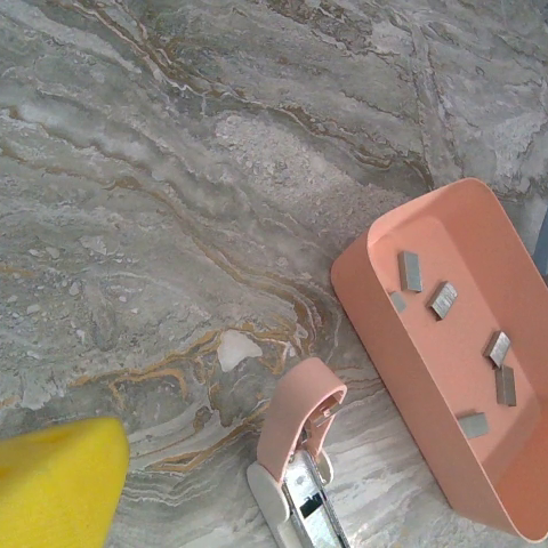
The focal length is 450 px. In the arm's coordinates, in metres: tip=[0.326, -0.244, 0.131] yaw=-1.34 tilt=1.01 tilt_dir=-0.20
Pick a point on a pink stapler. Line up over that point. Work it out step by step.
Pink stapler: at (301, 417)
Spot straight below the gripper: (185, 461)
Gap right in the image: about 0.019 m
Gap up in the image: about 0.011 m
Image right, in the arm's axes = (cos(yaw), sin(yaw)) = (cos(-1.34), sin(-1.34)) = (0.229, -0.973)
Image up, in the arm's axes = (-sin(yaw), cos(yaw)) = (0.973, 0.229)
Move = gap right * image right + gap up * image up = 0.019 * (0.229, -0.973) + 0.011 * (0.973, 0.229) = (0.015, -0.016) m
New position = tip + move = (0.326, -0.244) + (0.015, -0.016) = (0.341, -0.260) m
Distance to move = sqrt(0.015^2 + (-0.016)^2) = 0.022 m
Already lined up (within 0.02 m)? 0.022 >= 0.02, so no
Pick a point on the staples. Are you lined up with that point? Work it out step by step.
Staples: at (444, 300)
Spot straight below the gripper: (185, 461)
Gap right in the image: about 0.149 m
Gap up in the image: about 0.098 m
Image right, in the arm's axes = (cos(yaw), sin(yaw)) = (cos(-1.34), sin(-1.34)) = (0.229, -0.973)
Image up, in the arm's axes = (-sin(yaw), cos(yaw)) = (0.973, 0.229)
Move = gap right * image right + gap up * image up = 0.149 * (0.229, -0.973) + 0.098 * (0.973, 0.229) = (0.129, -0.123) m
New position = tip + move = (0.326, -0.244) + (0.129, -0.123) = (0.455, -0.367) m
Distance to move = sqrt(0.129^2 + (-0.123)^2) = 0.178 m
Lined up (within 0.02 m)? 0.178 >= 0.02, so no
